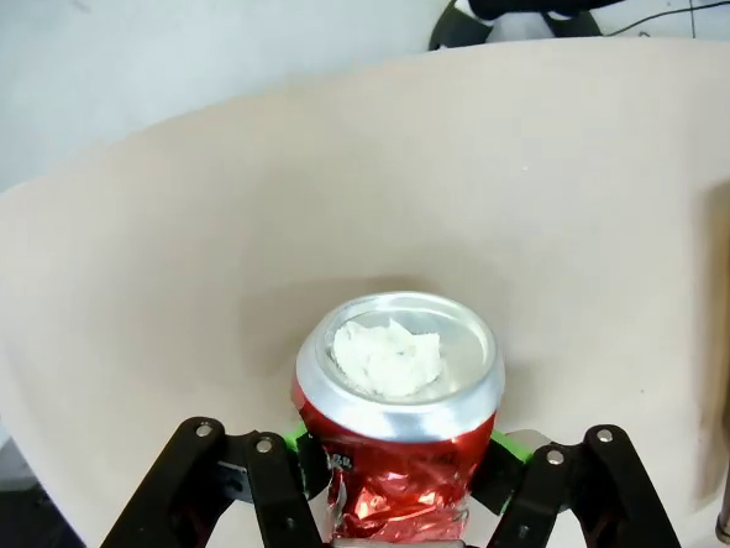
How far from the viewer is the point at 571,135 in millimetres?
124

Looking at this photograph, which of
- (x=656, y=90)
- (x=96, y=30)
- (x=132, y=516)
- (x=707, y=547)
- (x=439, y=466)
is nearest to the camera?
(x=132, y=516)

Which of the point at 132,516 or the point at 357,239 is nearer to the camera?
the point at 132,516

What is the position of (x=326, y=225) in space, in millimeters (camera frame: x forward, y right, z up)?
(131, -11, 14)

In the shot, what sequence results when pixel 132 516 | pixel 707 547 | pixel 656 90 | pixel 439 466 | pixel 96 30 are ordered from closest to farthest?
pixel 132 516, pixel 439 466, pixel 656 90, pixel 707 547, pixel 96 30

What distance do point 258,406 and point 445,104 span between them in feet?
0.38

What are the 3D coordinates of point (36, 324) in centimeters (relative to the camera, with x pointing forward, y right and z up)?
(13.8, -12.6, -1.9)

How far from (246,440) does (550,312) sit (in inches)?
4.07

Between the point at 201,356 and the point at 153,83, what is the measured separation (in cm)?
98.2

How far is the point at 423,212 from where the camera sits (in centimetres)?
13.1

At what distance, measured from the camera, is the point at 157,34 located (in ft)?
2.81

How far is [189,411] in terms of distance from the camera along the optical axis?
150mm

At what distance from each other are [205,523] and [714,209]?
0.647 feet

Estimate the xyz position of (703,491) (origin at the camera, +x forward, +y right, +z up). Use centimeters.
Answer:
(18.0, 19.2, -12.2)

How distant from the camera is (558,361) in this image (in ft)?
0.48

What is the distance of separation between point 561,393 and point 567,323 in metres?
0.03

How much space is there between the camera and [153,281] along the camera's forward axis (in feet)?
0.44

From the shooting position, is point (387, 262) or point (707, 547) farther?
point (707, 547)

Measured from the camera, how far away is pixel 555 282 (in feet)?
0.46

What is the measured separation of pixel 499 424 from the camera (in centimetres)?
15.5

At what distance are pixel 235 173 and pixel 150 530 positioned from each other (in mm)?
97

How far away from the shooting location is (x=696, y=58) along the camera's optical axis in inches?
4.54

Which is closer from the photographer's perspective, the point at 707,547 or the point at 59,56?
the point at 707,547
